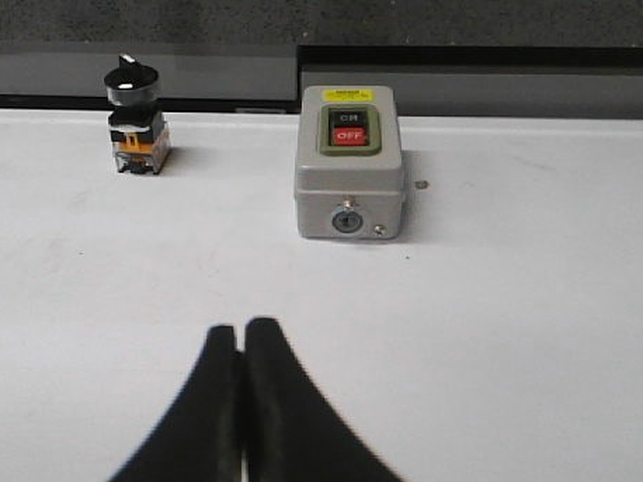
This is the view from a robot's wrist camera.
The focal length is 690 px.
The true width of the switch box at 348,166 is 55 millimetres.
